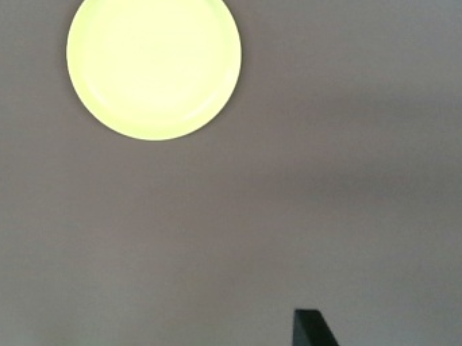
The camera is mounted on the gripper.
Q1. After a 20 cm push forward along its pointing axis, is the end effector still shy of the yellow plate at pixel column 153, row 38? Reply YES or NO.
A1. YES.

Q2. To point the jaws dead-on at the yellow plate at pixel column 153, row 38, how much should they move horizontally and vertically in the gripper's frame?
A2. Left by 1.3 cm, up by 11.3 cm.

